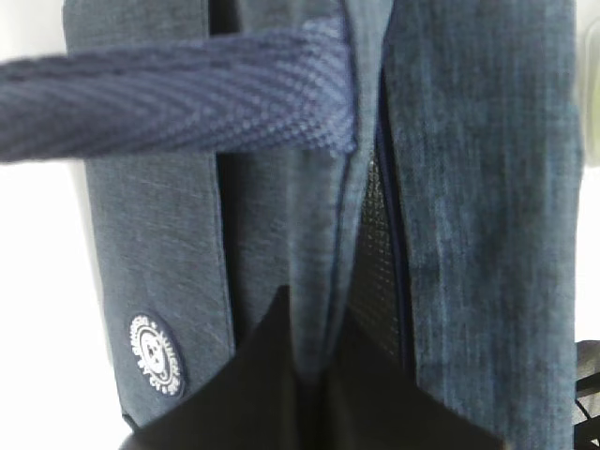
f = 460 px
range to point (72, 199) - 27.7 cm
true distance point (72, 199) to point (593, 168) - 40.3 cm
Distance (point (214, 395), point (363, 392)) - 2.3 cm
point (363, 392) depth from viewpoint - 7.3 cm
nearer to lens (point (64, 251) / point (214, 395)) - Point (214, 395)
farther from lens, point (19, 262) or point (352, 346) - Point (19, 262)
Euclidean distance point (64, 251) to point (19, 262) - 2.4 cm
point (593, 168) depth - 39.5 cm
